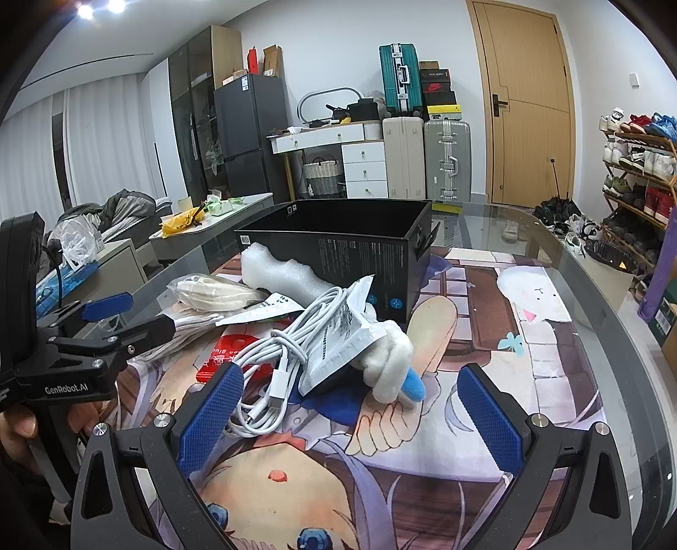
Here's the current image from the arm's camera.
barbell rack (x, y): not in this picture
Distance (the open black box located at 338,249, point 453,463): 17.1 cm
